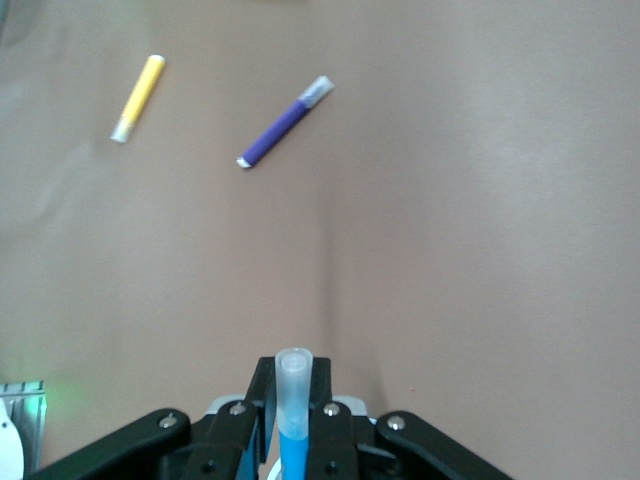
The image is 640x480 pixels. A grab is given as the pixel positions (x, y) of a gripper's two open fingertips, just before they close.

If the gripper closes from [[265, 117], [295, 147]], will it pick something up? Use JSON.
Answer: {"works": true}

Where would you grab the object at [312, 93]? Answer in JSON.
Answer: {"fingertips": [[275, 111], [300, 137]]}

